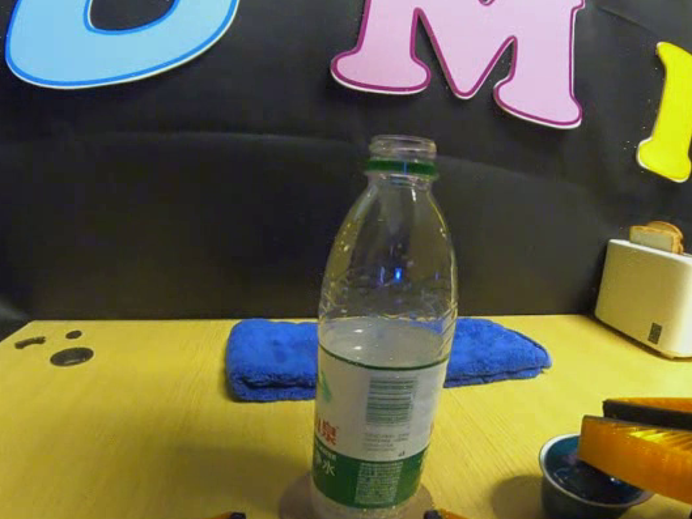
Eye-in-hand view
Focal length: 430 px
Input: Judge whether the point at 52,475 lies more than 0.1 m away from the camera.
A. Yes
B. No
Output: A
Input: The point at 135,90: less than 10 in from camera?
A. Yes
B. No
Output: B
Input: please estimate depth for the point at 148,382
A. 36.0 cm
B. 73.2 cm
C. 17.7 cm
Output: A
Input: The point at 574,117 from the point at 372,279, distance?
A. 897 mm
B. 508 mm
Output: B
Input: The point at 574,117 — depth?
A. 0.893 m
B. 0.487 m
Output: B
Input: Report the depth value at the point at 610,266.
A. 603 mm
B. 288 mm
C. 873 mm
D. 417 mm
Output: A
